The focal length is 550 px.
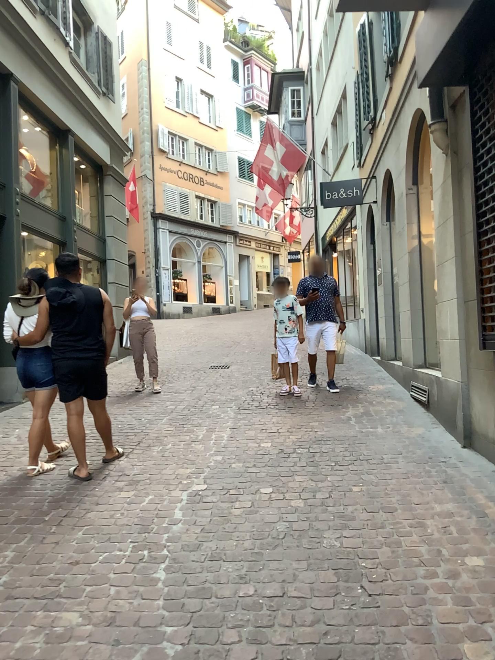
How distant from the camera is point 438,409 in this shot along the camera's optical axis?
15.6ft

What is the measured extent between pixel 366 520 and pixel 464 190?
2.57 meters

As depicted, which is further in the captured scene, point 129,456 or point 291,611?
point 129,456

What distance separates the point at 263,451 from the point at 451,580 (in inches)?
84.3

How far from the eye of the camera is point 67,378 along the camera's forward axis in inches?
159

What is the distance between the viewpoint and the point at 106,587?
2.44m

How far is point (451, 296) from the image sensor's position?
171 inches

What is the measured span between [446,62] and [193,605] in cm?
365

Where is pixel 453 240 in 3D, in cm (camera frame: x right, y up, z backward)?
(161, 65, -428)

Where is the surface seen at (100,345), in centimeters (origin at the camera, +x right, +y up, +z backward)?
(-108, -17, -407)

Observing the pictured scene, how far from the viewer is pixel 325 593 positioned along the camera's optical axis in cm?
232

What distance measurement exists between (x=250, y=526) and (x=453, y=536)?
1.05m

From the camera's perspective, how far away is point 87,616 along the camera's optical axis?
224 centimetres

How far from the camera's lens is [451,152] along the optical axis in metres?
4.22

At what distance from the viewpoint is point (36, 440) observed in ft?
13.9

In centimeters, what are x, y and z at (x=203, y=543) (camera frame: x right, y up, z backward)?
(-22, -113, -281)

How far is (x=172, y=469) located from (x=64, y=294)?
4.93 feet

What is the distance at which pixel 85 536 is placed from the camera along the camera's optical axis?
2977 mm

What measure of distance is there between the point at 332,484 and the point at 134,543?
4.39ft
